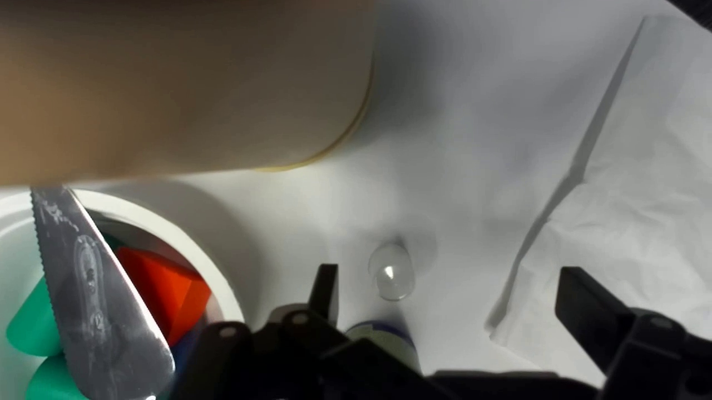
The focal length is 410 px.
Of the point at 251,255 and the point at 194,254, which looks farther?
the point at 251,255

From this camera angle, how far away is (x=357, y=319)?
0.094 metres

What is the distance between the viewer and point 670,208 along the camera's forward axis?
229 mm

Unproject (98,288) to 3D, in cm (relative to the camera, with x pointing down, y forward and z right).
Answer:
(3.8, 17.6, -11.2)

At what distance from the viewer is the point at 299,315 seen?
103 mm

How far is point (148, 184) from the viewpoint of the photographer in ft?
0.741

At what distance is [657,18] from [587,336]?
182 mm

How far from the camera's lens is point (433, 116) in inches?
8.75

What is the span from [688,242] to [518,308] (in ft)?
0.339

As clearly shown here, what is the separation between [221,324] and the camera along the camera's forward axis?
10.3 centimetres

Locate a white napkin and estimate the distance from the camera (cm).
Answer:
(657,222), 23.0 cm

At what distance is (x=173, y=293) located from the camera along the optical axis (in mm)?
193

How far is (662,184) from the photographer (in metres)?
0.226

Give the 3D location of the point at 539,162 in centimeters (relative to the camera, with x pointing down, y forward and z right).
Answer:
(-2.2, 22.6, 10.0)

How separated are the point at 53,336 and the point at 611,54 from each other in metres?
0.317

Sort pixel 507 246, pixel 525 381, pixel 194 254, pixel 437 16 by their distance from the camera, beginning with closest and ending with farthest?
1. pixel 525 381
2. pixel 194 254
3. pixel 437 16
4. pixel 507 246

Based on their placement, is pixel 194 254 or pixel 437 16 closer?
pixel 194 254

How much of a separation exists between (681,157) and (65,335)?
0.321m
